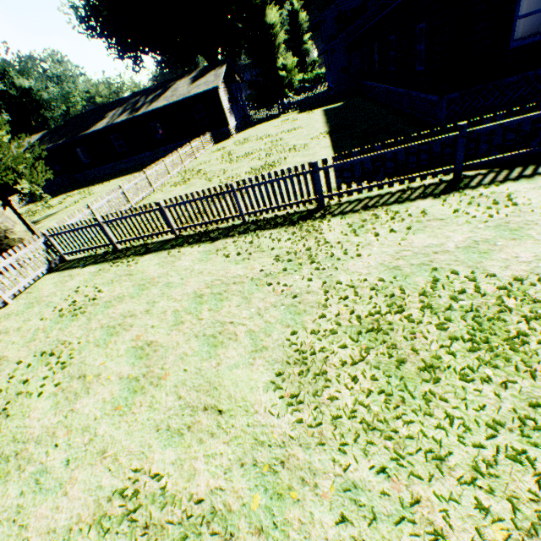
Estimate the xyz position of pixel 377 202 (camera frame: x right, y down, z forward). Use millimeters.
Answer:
(2832, -1802, 7164)

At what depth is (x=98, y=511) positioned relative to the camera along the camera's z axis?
3.03 meters

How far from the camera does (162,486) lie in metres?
3.03

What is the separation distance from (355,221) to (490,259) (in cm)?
294

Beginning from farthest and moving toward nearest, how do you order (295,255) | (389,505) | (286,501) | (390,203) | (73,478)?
(390,203) > (295,255) > (73,478) > (286,501) > (389,505)

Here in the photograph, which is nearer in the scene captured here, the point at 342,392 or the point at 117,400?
the point at 342,392

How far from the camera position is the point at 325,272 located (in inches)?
213

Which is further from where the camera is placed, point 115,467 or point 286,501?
point 115,467

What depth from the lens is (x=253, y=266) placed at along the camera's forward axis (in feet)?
20.8

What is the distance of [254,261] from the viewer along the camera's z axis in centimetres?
652

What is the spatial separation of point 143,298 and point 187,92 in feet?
86.4

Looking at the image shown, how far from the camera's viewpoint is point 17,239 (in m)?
13.4

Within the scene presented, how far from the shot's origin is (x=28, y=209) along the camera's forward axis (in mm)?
27141

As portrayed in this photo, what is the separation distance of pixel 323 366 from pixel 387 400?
887mm

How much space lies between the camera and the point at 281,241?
6953 millimetres

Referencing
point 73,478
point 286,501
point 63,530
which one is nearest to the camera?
point 286,501

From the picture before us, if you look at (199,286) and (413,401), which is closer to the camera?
(413,401)

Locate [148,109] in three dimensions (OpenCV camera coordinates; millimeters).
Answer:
(-11854, -15627, 26250)

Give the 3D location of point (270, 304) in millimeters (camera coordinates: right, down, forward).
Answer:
(8, 641, 5066)

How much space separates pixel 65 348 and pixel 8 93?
61655 mm

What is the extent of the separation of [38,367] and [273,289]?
504 centimetres

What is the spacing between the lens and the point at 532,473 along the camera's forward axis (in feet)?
7.64

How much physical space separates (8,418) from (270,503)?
191 inches
